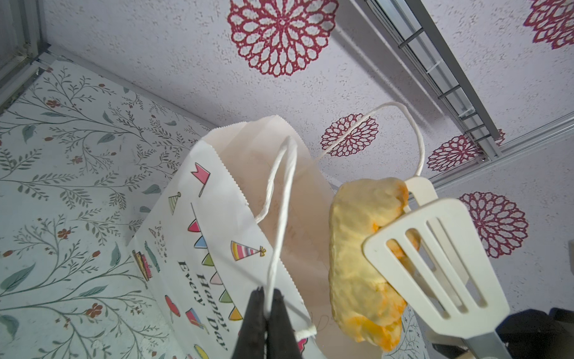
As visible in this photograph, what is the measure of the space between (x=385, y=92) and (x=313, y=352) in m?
0.584

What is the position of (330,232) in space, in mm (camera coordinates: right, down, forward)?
(27, 33, 141)

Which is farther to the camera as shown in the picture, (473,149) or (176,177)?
(473,149)

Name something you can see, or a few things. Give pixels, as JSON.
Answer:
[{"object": "cord handle", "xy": [283, 203]}]

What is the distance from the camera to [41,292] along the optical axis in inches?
8.75

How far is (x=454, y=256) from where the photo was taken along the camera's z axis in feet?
0.416

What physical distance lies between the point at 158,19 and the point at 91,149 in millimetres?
258

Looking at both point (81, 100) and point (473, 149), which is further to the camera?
point (473, 149)

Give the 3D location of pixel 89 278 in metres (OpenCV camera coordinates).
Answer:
(-0.268, 0.126, 0.257)

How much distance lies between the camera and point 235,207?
0.473 feet

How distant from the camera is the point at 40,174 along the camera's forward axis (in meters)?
0.267

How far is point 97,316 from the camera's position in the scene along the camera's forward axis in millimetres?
247

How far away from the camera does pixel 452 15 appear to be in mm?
448

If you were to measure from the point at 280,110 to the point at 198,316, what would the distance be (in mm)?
483

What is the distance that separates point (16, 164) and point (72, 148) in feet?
0.218

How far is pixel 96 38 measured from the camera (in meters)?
0.382

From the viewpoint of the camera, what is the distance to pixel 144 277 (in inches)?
11.58

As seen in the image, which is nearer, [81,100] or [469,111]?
[81,100]
